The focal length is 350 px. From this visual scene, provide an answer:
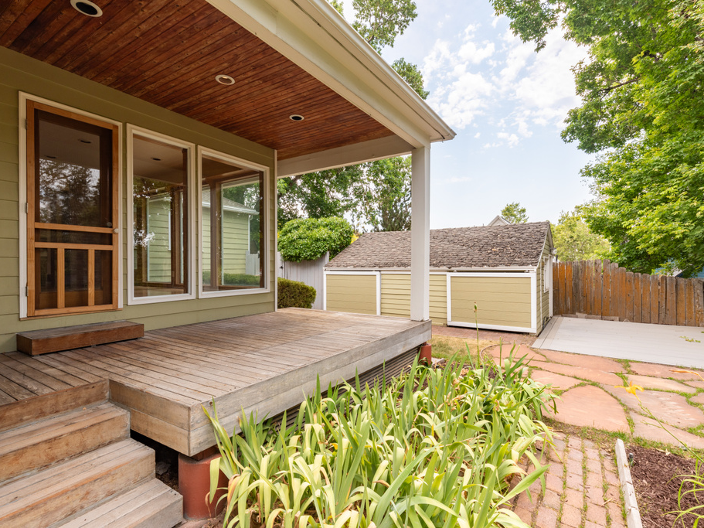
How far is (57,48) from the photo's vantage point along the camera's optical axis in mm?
2675

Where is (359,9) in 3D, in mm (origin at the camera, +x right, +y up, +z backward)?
(248, 8515, -11749)

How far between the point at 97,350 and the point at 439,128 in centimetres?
401

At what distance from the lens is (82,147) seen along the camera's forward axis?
3.10 metres

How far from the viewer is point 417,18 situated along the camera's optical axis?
12301 mm

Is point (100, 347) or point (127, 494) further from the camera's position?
point (100, 347)

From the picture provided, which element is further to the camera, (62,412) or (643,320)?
(643,320)

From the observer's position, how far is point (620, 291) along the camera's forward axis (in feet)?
28.0

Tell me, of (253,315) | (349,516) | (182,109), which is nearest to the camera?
(349,516)

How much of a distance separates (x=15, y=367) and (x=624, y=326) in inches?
386

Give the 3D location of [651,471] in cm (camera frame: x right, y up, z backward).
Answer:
(191, -132, -225)

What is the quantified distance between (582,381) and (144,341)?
4.69 meters

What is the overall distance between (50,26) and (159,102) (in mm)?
1158

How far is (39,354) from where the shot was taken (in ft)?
8.46

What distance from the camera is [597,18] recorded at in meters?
10.1

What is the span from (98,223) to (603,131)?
1523 centimetres

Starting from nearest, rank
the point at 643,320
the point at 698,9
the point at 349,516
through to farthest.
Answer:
the point at 349,516 < the point at 698,9 < the point at 643,320

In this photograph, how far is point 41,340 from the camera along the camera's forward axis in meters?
2.55

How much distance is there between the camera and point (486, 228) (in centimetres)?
928

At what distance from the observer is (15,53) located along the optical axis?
271 centimetres

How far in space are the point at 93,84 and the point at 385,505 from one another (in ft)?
13.0

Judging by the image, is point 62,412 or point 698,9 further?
point 698,9

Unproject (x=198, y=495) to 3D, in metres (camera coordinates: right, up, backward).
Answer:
(-0.75, -1.12, -1.69)
